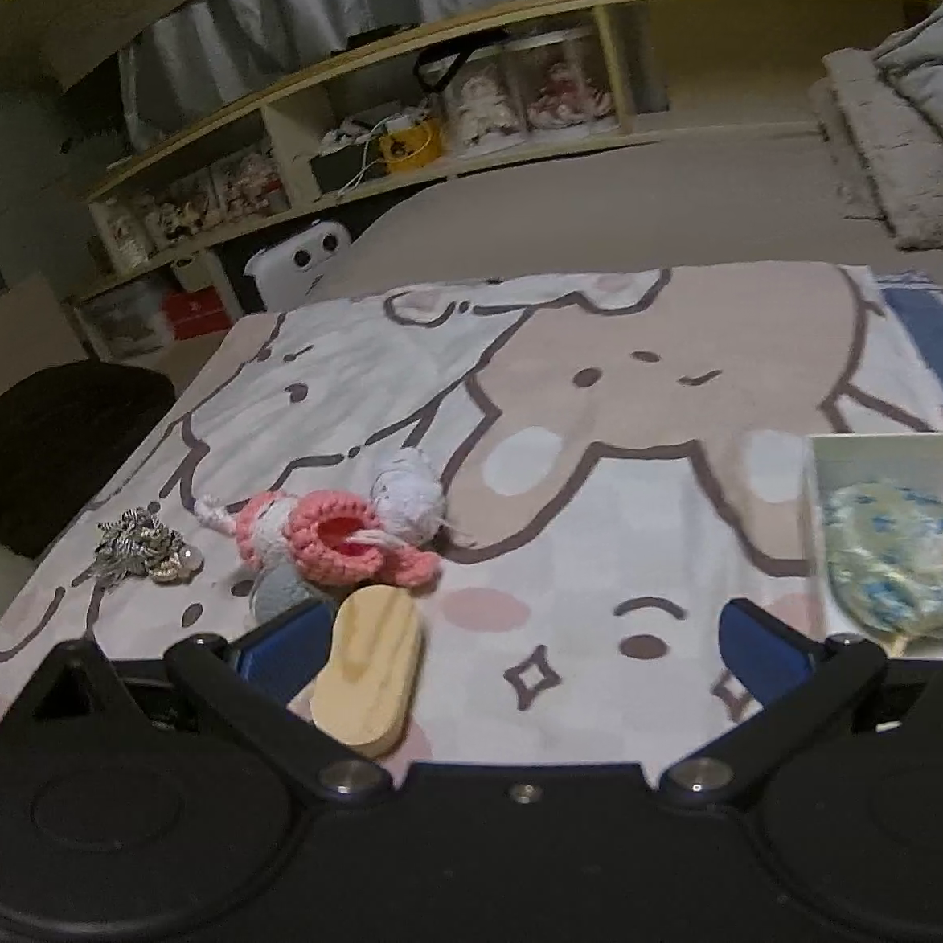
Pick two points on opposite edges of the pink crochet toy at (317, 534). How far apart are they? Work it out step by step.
Physical size: about 4.8 cm
Edges: (316, 583), (318, 491)
Size in the image = sqrt((318 - 316)^2 + (583 - 491)^2) = 92 px
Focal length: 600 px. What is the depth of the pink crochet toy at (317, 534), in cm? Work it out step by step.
Depth = focal length * physical size / size in the image = 600 * 4.8 / 92 = 31.3 cm
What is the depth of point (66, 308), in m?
1.442
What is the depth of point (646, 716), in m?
0.252
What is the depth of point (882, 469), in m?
0.282
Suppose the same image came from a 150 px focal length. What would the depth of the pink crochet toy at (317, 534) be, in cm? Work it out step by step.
Depth = focal length * physical size / size in the image = 150 * 4.8 / 92 = 7.8 cm
